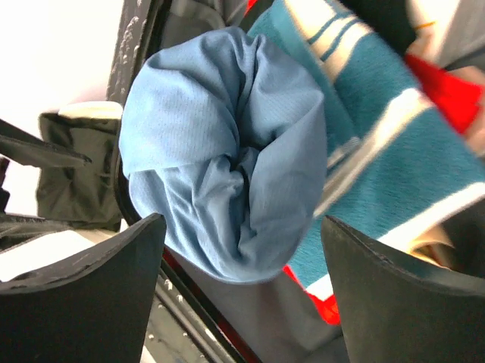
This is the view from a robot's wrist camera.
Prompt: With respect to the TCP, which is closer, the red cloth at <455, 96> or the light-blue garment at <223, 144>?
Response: It's the light-blue garment that's closer.

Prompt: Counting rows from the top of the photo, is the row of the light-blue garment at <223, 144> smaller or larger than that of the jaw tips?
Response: The row number is smaller for the light-blue garment at <223, 144>.

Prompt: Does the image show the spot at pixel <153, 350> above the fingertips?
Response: No.

